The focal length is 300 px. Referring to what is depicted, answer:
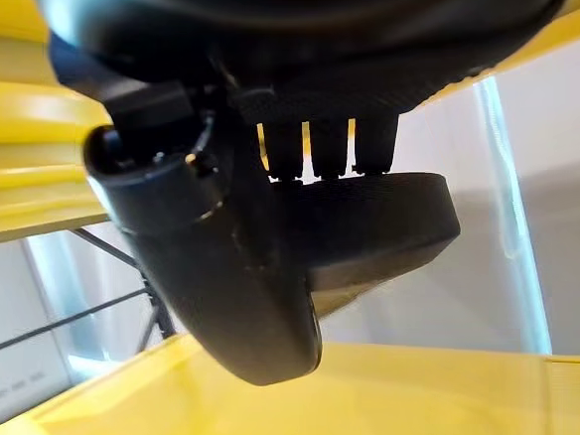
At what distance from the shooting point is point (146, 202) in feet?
0.18

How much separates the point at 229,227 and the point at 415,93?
46 millimetres

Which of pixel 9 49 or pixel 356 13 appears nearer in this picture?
pixel 356 13

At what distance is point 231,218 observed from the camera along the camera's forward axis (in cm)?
6.3

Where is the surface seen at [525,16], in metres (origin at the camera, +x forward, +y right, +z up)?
(0.048, 0.037, 0.032)

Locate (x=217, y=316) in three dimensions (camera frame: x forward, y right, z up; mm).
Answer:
(72, -18, -24)

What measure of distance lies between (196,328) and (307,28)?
6.8 centimetres

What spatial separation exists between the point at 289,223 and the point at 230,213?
0.066ft

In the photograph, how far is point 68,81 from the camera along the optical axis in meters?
0.05

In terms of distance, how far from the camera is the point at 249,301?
7.1cm

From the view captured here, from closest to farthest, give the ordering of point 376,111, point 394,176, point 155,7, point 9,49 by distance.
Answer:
point 155,7 < point 376,111 < point 394,176 < point 9,49

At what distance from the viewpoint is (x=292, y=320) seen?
0.253ft

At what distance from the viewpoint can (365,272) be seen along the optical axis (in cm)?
8.4

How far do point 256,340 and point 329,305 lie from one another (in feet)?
0.09

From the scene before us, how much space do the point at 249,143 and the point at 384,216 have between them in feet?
0.14

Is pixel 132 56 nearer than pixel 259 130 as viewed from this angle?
Yes

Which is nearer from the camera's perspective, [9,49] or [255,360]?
[255,360]

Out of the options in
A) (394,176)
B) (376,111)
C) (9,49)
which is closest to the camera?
(376,111)

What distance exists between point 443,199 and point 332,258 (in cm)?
4.2

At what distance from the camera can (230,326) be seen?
7.4 centimetres

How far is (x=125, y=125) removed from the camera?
5.9 cm

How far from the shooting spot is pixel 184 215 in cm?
5.8

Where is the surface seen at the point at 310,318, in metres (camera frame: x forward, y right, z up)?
(0.082, 0.005, -0.028)
